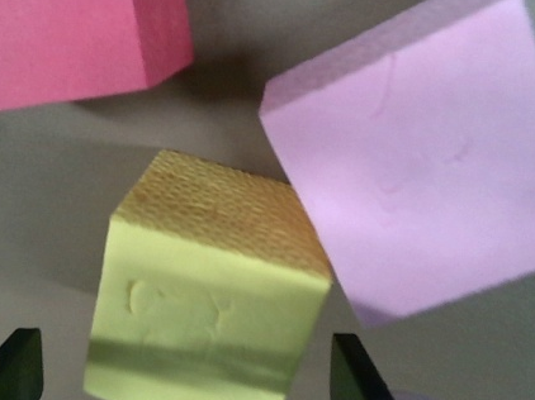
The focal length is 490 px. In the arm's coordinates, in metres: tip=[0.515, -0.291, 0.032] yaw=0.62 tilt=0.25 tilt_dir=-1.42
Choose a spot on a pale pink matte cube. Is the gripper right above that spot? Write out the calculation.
Pale pink matte cube: at (421, 142)
Going straight down, the gripper lands at: (187, 358)
Offset right in the image ≈ 0.060 m
Offset up in the image ≈ 0.081 m
Image right, in the arm's axes = (cos(yaw), sin(yaw)) = (cos(0.62), sin(0.62)) = (0.814, 0.581)
Image up, in the arm's axes = (-sin(yaw), cos(yaw)) = (-0.581, 0.814)
Move = offset right * image right + offset up * image up = 0.060 * (0.814, 0.581) + 0.081 * (-0.581, 0.814) = (0.002, 0.101) m
Goal = tip + move = (0.515, -0.291) + (0.002, 0.101) = (0.517, -0.190) m
Distance to move = sqrt(0.002^2 + 0.101^2) = 0.101 m
Lined up (within 0.02 m)? 0.101 >= 0.02, so no
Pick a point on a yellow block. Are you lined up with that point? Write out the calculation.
Yellow block: at (218, 280)
Going straight down, the gripper lands at: (187, 358)
Offset right in the image ≈ 0.014 m
Offset up in the image ≈ 0.044 m
Image right, in the arm's axes = (cos(yaw), sin(yaw)) = (cos(0.62), sin(0.62)) = (0.814, 0.581)
Image up, in the arm's axes = (-sin(yaw), cos(yaw)) = (-0.581, 0.814)
Move = offset right * image right + offset up * image up = 0.014 * (0.814, 0.581) + 0.044 * (-0.581, 0.814) = (-0.014, 0.044) m
Goal = tip + move = (0.515, -0.291) + (-0.014, 0.044) = (0.501, -0.247) m
Distance to move = sqrt((-0.014)^2 + 0.044^2) = 0.046 m
Lined up (within 0.02 m)? 0.046 >= 0.02, so no
